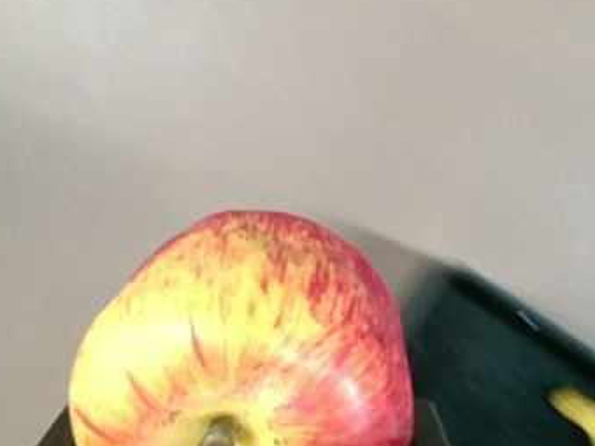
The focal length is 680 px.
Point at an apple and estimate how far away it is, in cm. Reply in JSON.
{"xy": [243, 387], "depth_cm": 12.0}
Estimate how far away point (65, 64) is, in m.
0.48
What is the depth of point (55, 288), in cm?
48.4
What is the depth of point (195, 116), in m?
0.47
